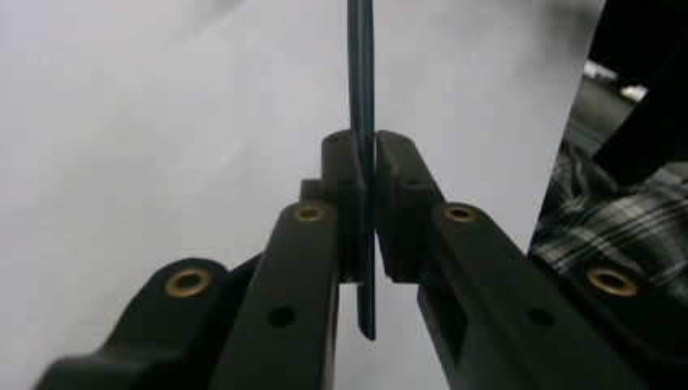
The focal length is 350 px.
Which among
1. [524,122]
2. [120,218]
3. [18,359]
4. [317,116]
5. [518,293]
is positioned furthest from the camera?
[524,122]

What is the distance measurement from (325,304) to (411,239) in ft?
0.128

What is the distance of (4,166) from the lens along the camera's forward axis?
0.177m

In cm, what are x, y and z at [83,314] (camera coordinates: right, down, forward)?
(-11.4, 5.2, 15.3)

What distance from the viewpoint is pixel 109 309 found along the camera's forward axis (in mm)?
156

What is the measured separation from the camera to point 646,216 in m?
0.270

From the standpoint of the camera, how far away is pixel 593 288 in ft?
0.198

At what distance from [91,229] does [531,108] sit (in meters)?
0.306

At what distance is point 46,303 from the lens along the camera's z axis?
0.501 feet

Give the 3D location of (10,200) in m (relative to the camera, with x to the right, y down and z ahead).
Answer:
(-0.162, 0.003, 0.169)

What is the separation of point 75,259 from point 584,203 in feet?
1.226

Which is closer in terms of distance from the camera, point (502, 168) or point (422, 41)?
point (502, 168)

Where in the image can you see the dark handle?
(361, 65)

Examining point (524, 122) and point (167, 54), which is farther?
point (524, 122)

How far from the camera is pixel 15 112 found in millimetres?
191

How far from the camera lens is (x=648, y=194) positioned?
0.935ft

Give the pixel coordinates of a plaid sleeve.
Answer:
(615,220)

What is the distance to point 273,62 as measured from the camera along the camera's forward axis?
0.246 metres

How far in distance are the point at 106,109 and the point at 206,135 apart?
5.9 cm
